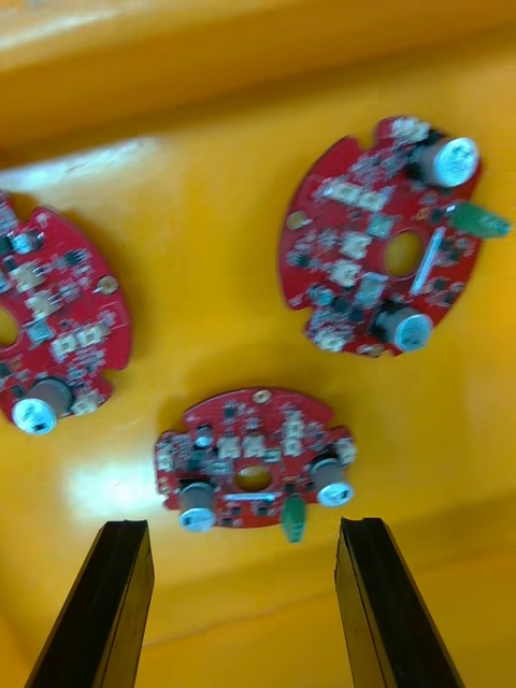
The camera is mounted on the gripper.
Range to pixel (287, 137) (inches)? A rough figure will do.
6 inches
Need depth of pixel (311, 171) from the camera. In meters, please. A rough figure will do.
0.15 meters
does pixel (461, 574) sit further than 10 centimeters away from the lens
yes
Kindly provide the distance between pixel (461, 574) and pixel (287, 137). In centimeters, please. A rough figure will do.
26 centimeters
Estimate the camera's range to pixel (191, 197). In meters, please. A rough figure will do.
0.16 meters
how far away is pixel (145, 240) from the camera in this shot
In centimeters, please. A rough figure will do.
16 centimeters
